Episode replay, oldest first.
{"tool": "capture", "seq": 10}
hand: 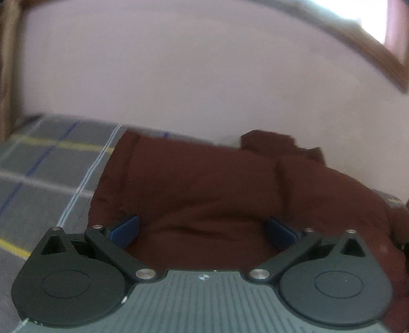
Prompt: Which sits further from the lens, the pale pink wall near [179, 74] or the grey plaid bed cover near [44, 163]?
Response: pale pink wall

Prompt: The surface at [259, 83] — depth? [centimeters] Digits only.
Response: 36.3

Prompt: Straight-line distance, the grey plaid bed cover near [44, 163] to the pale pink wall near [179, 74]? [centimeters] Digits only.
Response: 29.7

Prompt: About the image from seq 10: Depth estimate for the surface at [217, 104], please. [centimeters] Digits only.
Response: 38.8

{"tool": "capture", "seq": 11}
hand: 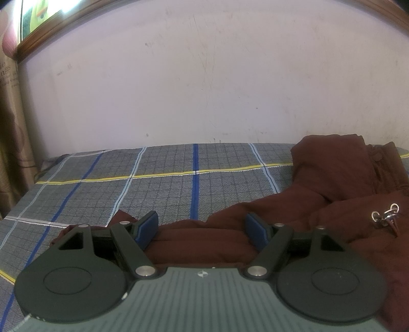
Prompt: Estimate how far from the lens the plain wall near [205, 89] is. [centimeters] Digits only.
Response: 33.9

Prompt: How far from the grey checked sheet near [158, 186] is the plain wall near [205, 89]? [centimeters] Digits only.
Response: 20.4

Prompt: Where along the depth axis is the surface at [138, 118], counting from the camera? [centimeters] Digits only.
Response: 37.8

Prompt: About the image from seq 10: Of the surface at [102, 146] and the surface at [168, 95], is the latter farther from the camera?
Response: Yes

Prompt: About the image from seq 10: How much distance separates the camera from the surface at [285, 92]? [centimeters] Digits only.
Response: 36.7

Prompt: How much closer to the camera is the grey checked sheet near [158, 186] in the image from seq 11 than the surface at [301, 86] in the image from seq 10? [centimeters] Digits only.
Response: 10.0

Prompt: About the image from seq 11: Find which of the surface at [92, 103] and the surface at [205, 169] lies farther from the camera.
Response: surface at [92, 103]

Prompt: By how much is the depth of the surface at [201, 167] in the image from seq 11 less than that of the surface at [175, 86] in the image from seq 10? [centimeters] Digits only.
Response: 7.7

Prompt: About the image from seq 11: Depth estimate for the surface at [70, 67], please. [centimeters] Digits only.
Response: 32.4

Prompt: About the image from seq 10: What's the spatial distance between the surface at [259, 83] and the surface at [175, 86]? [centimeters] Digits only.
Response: 17.1

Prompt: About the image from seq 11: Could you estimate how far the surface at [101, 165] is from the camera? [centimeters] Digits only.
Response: 33.8

